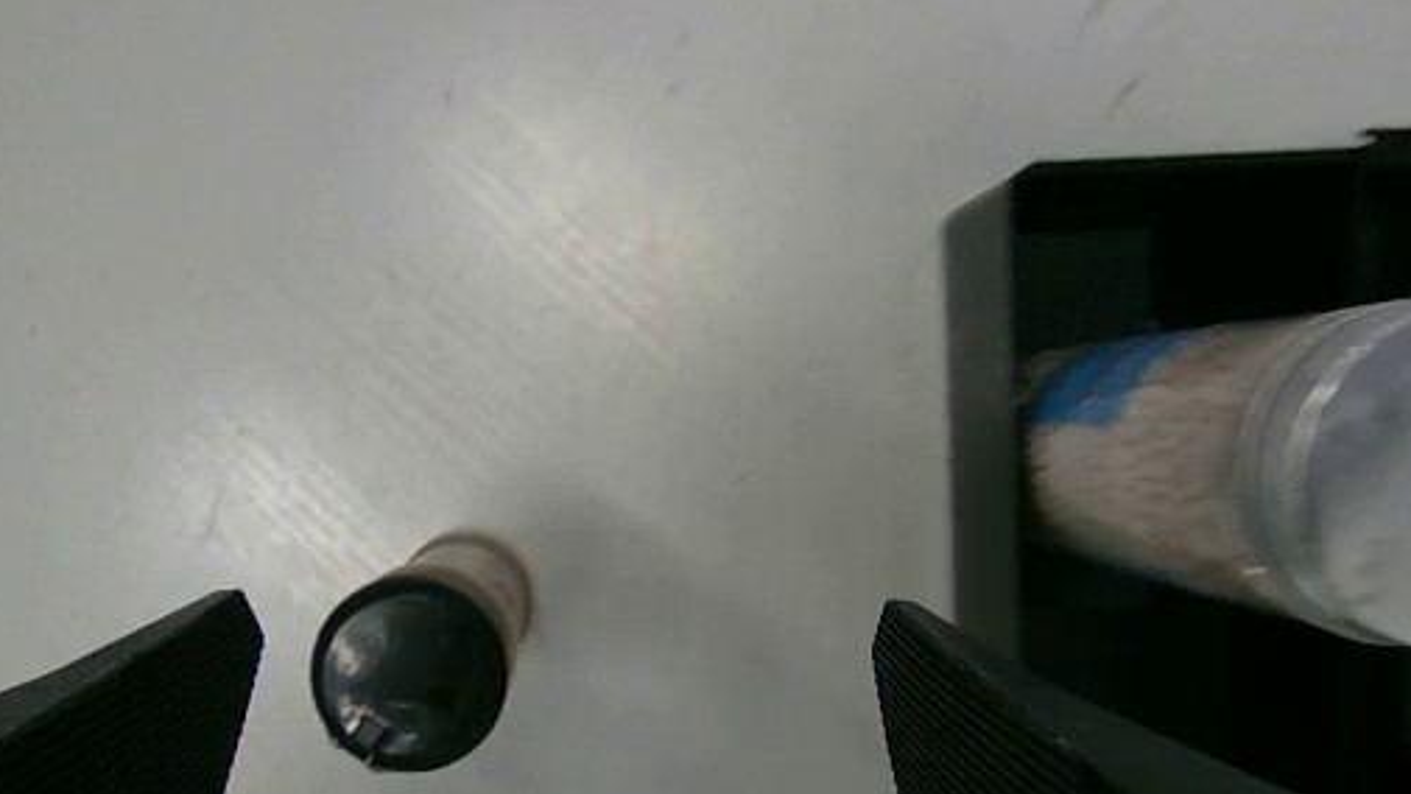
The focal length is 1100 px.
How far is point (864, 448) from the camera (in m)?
0.322
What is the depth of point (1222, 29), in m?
0.315
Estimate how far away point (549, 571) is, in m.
0.325
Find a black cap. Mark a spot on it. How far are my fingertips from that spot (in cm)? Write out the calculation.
Where the fingertips would meet: at (558, 618), depth ≈ 14.9 cm
Black cap: at (412, 669), depth ≈ 21.8 cm
Forward = object depth - fingertip depth = 21.8 - 14.9 = 6.9 cm
Right of the fingertips ≈ -3.2 cm
Down from the fingertips ≈ 1.8 cm
Straight-line distance = sqrt(forward^2 + right^2 + down^2) = sqrt(6.9^2 + (-3.2)^2 + 1.8^2) = 7.8 cm
